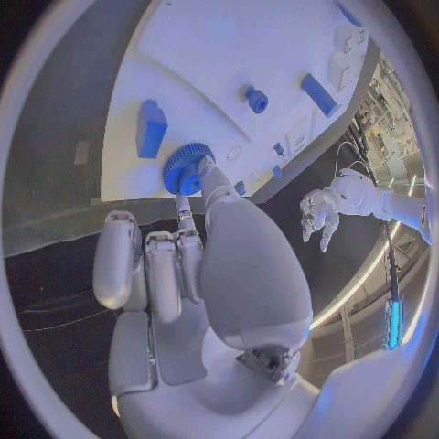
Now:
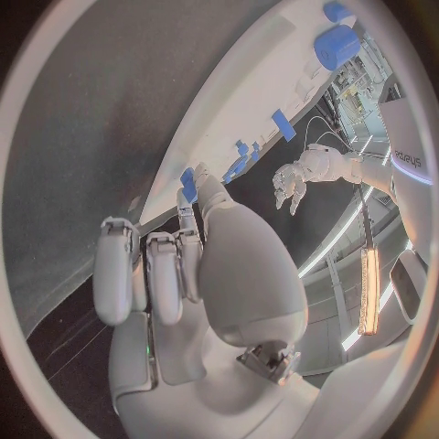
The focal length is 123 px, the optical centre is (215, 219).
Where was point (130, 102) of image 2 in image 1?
moved
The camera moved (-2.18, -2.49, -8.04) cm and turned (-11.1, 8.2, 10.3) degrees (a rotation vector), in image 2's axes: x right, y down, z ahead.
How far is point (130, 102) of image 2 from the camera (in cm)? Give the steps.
Same point in image 1: it moved, so can't triangulate
Depth ≈ 3.9 cm
